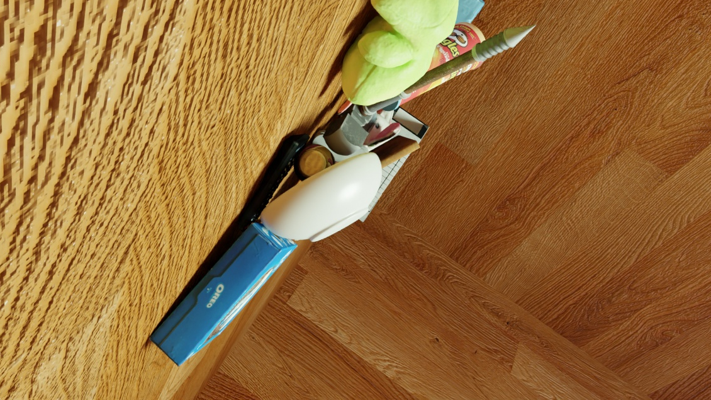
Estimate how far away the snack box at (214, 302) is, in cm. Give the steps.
Edges: (275, 235), (166, 355)
Physical size across the line of sight ~ 23.4 cm
Size in pixels = sqrt((275 - 166)**2 + (355 - 235)**2) = 162 px
Focal length ~ 580 px
Depth = focal length * physical size / size in pixels = 580 * 23.4 / 162 = 83.8 cm
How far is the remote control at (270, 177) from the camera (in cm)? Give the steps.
Edges: (299, 134), (242, 231)
Physical size across the line of sight ~ 14.3 cm
Size in pixels = sqrt((299 - 242)**2 + (231 - 134)**2) = 113 px
Depth = focal length * physical size / size in pixels = 580 * 14.3 / 113 = 73.4 cm
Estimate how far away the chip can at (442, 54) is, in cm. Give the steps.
Edges: (471, 23), (400, 105)
Physical size across the line of sight ~ 18.4 cm
Size in pixels = sqrt((471 - 400)**2 + (105 - 23)**2) = 108 px
Depth = focal length * physical size / size in pixels = 580 * 18.4 / 108 = 98.8 cm
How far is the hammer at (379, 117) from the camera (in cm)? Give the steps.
Edges: (334, 158), (511, 28)
Physical size across the line of sight ~ 28.6 cm
Size in pixels = sqrt((511 - 334)**2 + (158 - 28)**2) = 220 px
Depth = focal length * physical size / size in pixels = 580 * 28.6 / 220 = 75.4 cm
